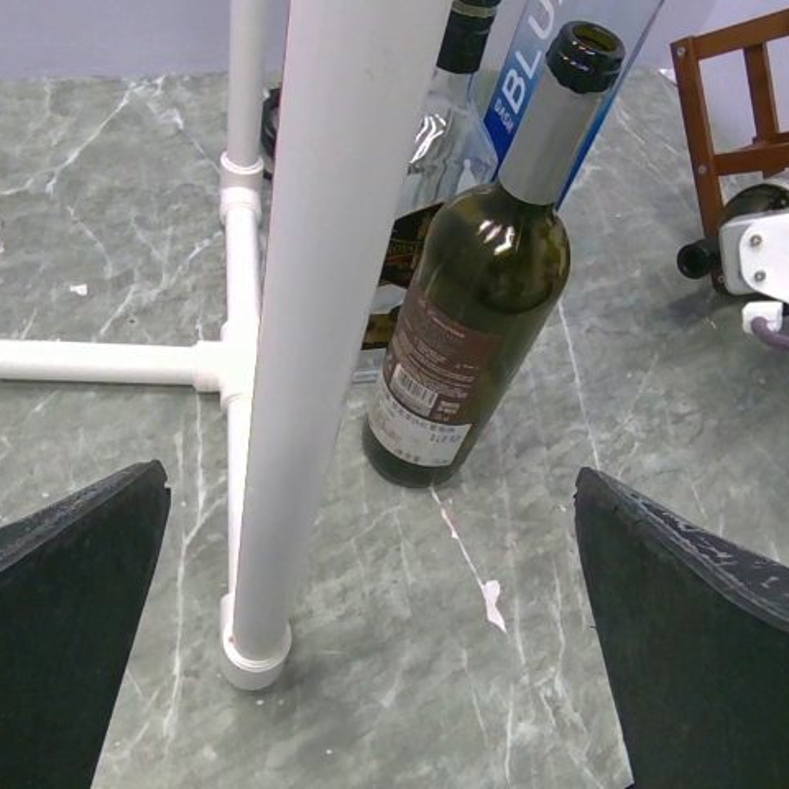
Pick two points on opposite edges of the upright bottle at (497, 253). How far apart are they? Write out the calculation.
Actual size ≈ 7.1 cm
Edge pixels: (429, 228), (568, 280)
Size in the image = √((568 - 429)² + (280 - 228)²) = 148 px
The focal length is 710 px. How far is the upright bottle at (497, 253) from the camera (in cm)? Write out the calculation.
Distance = focal length · actual size / size in the image = 710 · 7.1 / 148 = 34.1 cm
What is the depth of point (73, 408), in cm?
45.1
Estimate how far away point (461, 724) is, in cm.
39.2
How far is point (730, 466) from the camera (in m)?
0.55
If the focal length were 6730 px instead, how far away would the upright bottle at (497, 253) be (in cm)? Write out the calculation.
Distance = focal length · actual size / size in the image = 6730 · 7.1 / 148 = 322.9 cm
